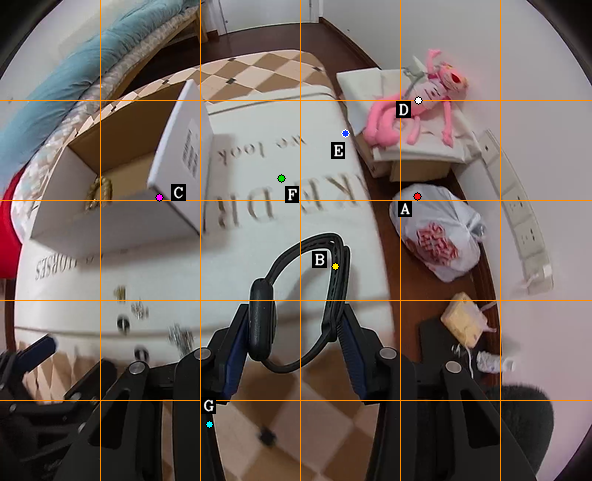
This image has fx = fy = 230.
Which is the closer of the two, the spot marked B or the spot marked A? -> The spot marked B, it seems.
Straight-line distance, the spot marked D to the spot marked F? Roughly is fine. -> Estimated: 628 mm.
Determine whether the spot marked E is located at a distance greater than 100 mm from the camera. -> Yes.
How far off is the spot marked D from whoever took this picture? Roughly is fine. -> Roughly 493 mm.
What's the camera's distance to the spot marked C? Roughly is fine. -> Looks like 109 mm.
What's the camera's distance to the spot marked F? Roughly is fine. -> Maybe 182 mm.
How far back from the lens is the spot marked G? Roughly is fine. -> Roughly 50 mm.
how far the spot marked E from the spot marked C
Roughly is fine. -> It comes to 177 mm.
